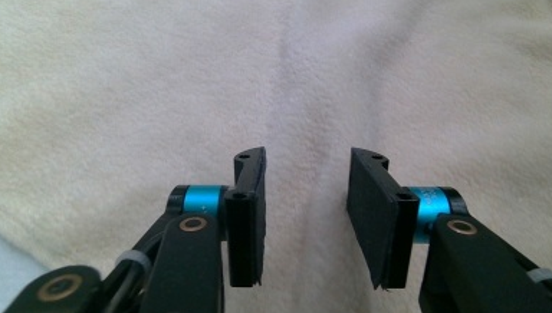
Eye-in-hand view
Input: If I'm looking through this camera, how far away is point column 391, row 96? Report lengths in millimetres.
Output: About 164 millimetres.
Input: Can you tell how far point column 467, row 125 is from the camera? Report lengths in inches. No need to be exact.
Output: About 6 inches.
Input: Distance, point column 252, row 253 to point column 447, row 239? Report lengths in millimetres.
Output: About 44 millimetres.
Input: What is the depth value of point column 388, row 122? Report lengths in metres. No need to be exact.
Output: About 0.16 metres.
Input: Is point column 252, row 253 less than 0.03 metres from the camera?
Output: No.
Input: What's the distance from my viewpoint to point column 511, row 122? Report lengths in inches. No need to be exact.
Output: About 6 inches.
